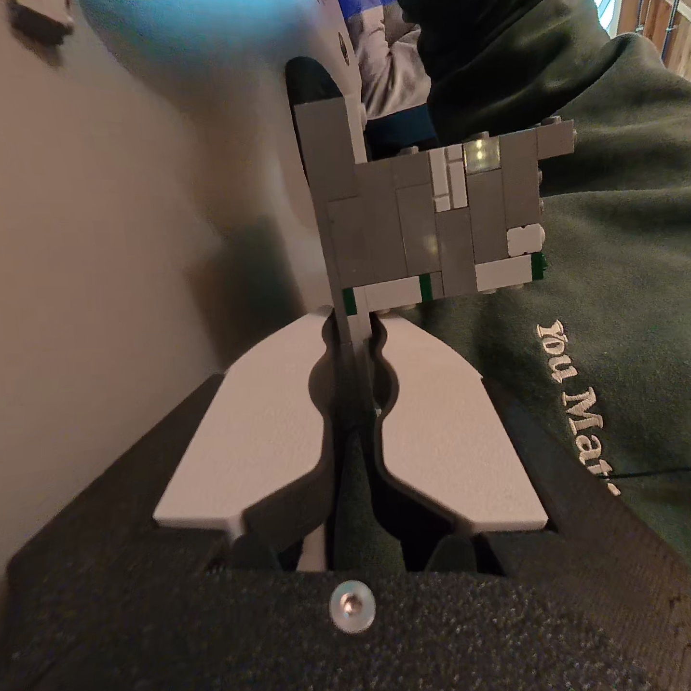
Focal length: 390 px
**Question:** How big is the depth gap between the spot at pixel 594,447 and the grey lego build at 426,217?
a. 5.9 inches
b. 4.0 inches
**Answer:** b

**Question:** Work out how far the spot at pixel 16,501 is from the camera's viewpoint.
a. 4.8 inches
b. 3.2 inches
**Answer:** b

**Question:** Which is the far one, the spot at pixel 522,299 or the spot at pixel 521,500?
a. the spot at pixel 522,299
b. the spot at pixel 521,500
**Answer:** a

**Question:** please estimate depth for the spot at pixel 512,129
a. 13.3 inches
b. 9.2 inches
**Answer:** a

